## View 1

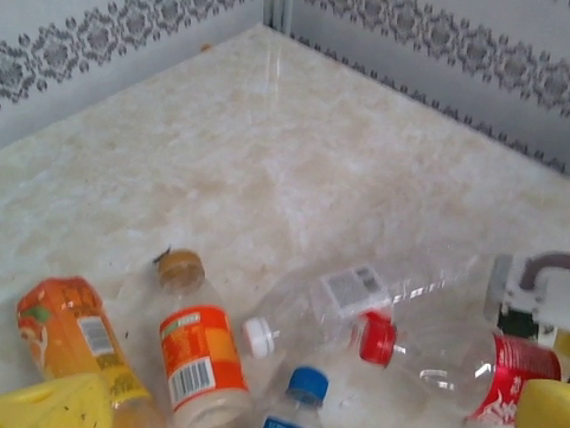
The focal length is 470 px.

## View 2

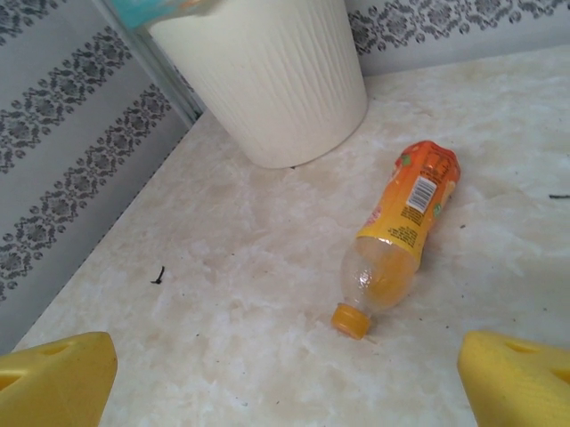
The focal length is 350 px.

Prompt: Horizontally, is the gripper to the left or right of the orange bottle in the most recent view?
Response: Left

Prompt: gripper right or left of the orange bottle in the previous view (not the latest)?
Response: Right

